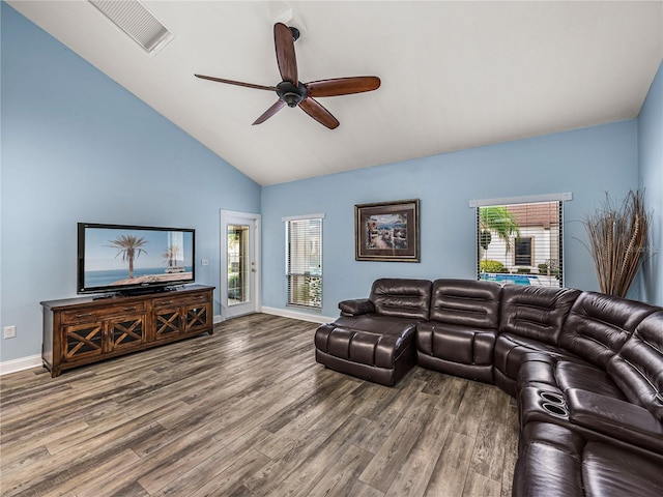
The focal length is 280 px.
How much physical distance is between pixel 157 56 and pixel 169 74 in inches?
8.9

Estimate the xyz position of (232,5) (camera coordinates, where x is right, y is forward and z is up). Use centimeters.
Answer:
(-93, 264, 229)

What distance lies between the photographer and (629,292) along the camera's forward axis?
9.88ft

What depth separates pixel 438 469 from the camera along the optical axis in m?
1.74

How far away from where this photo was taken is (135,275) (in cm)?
386

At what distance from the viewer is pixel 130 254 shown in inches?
151

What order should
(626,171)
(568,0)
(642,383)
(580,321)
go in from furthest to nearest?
(626,171) > (580,321) > (568,0) > (642,383)

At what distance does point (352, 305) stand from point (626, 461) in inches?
104

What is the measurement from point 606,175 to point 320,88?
3.23 m

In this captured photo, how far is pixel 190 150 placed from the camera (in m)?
4.80

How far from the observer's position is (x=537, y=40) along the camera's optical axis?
2361 mm

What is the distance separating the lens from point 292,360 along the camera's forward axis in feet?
11.3

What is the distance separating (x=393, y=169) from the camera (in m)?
4.43

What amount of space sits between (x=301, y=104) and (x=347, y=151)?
181 cm

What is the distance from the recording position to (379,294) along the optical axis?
13.0ft

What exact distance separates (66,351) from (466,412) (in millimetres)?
4098

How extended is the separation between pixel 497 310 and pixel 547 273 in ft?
2.82

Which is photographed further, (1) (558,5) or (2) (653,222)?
(2) (653,222)

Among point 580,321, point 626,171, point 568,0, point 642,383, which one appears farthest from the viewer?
point 626,171

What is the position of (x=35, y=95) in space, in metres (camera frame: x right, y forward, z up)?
(-3.45, 3.28, 1.78)

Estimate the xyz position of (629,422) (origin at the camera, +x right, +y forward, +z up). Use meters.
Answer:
(1.37, 1.30, -0.81)

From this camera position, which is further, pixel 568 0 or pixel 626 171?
pixel 626 171

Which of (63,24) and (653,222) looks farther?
(63,24)
